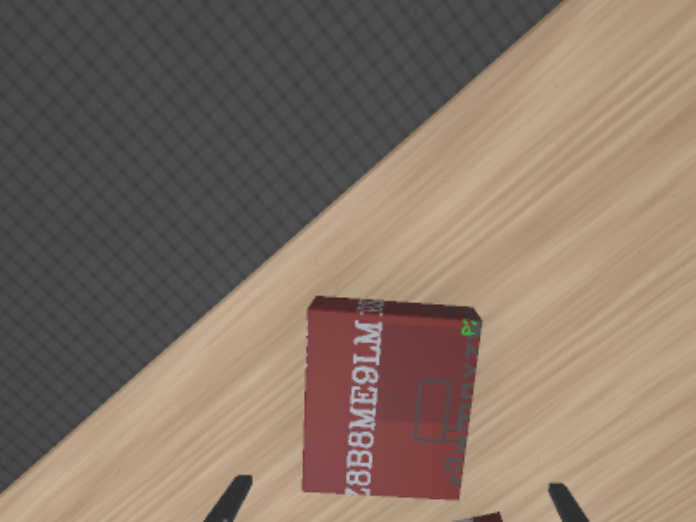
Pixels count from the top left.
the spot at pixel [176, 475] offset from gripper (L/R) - 6 in left.
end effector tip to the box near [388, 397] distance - 4 in.
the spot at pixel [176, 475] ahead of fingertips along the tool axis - 5 in.
